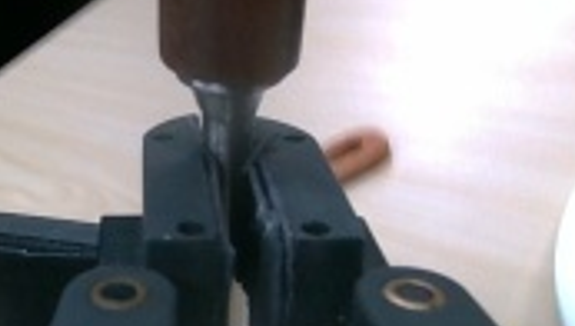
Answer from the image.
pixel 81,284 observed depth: 7 cm.
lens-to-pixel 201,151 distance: 10 cm.
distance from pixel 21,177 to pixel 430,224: 24 cm.
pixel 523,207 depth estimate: 28 cm.
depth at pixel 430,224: 29 cm.
